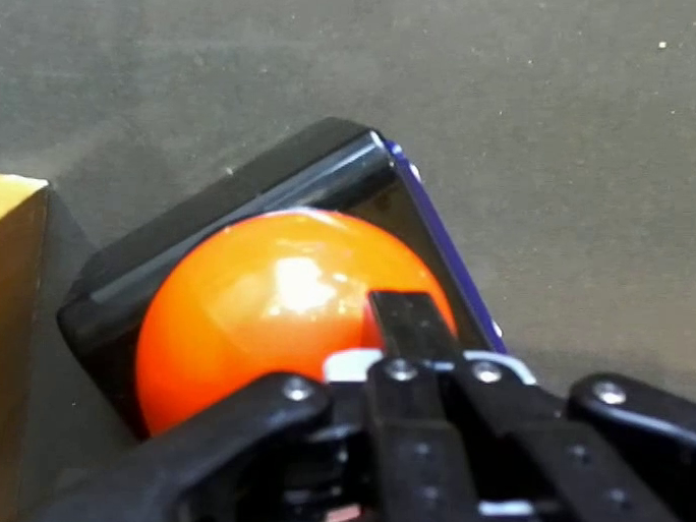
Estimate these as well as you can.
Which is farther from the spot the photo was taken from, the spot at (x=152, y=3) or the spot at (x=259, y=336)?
The spot at (x=152, y=3).
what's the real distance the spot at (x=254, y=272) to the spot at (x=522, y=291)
16.2 cm.
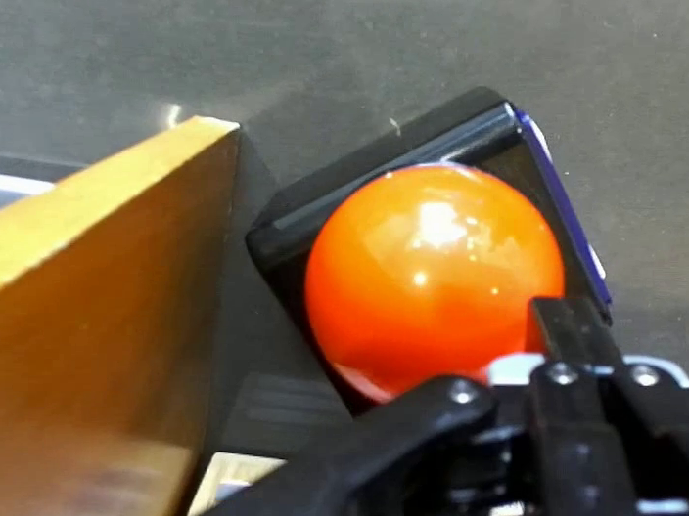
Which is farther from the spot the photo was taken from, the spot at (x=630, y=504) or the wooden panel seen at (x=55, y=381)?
The wooden panel seen at (x=55, y=381).
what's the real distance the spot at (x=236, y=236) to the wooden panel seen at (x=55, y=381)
18.2 cm.
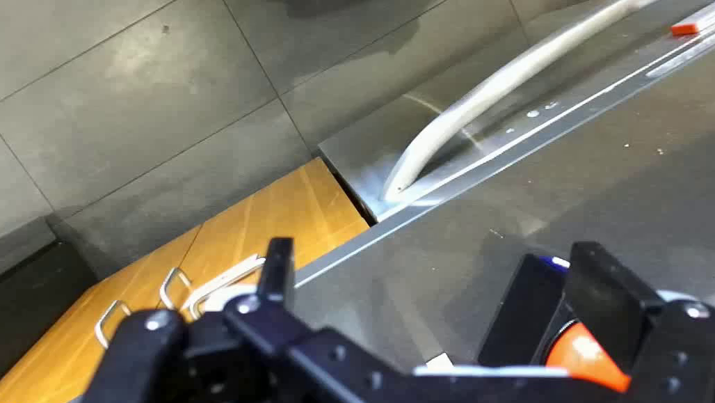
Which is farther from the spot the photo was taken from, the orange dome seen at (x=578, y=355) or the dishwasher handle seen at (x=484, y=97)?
The dishwasher handle.
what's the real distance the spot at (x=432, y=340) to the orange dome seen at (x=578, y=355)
12.3 cm.
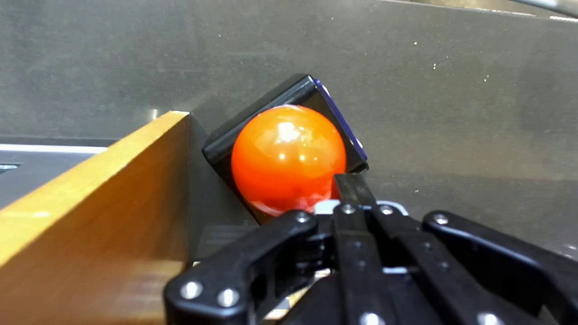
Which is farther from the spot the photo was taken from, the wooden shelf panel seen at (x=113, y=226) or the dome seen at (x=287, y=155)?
The dome.
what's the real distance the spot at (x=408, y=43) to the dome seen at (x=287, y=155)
21.0 cm.
